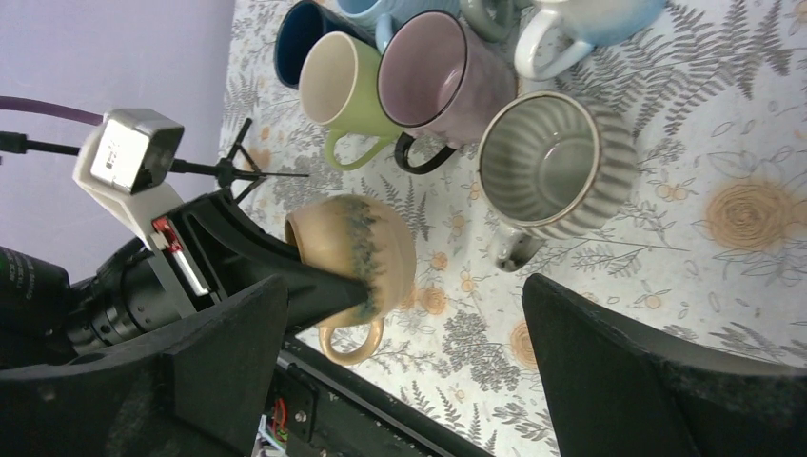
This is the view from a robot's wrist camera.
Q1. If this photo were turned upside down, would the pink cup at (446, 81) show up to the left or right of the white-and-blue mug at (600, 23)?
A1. Right

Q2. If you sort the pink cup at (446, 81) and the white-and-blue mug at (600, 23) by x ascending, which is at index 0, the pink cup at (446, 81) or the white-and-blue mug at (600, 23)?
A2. The pink cup

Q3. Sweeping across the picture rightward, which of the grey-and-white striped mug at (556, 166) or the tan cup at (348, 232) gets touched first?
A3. The tan cup

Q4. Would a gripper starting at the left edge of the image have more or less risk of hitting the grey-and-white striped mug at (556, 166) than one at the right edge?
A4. Less

